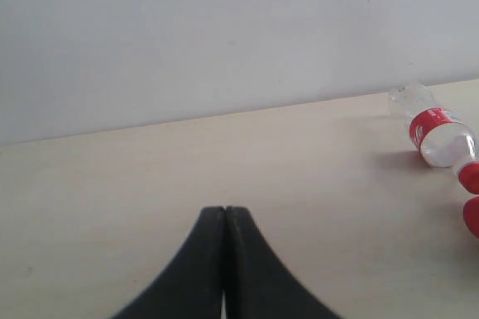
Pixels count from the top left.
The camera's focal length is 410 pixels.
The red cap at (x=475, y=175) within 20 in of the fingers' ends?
Yes.
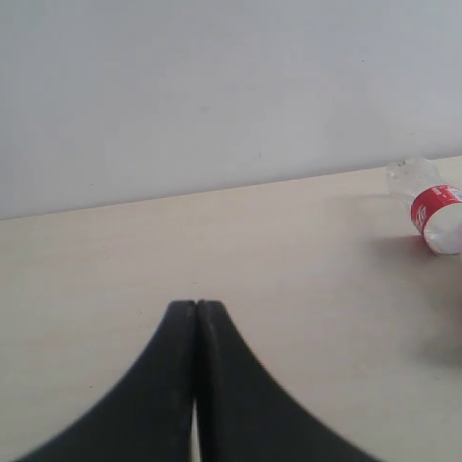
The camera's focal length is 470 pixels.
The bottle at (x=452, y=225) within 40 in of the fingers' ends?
Yes.
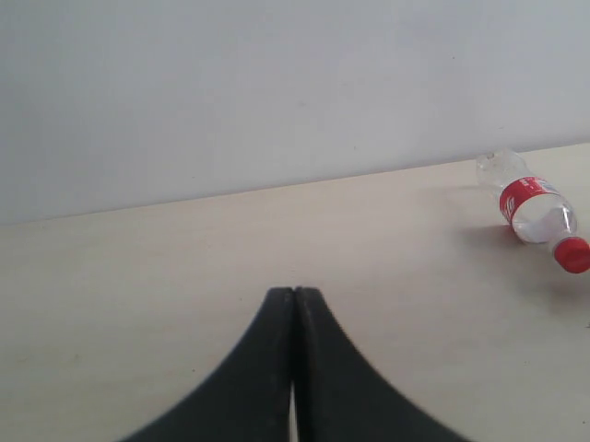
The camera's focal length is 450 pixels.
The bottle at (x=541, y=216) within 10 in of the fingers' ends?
No.
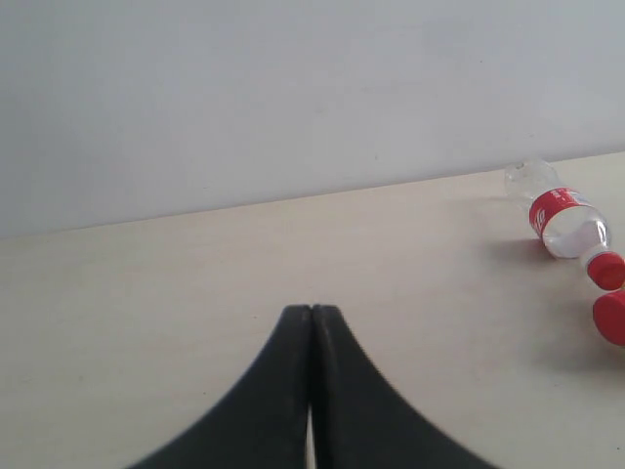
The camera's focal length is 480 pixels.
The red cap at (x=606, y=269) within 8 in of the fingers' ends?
No.
